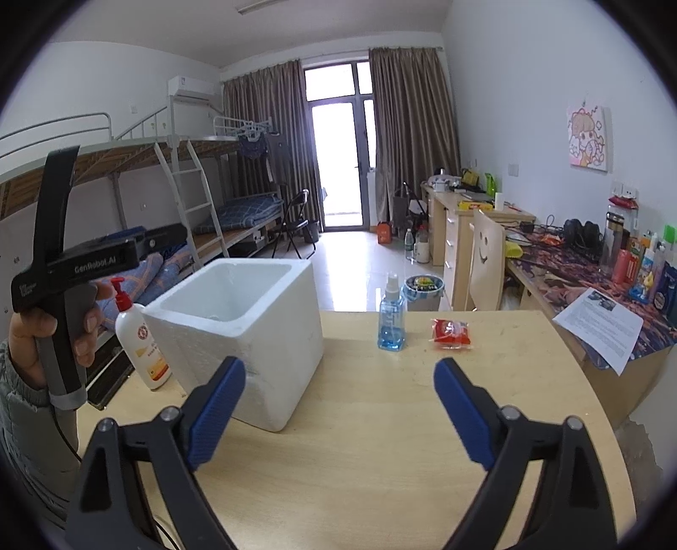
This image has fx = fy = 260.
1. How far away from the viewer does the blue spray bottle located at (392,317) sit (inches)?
15.0
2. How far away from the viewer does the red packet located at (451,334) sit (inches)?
15.0
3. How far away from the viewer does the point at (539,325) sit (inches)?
15.6
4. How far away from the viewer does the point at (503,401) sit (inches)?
10.9
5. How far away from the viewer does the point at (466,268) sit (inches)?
59.7
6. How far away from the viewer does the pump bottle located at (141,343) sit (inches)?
12.5
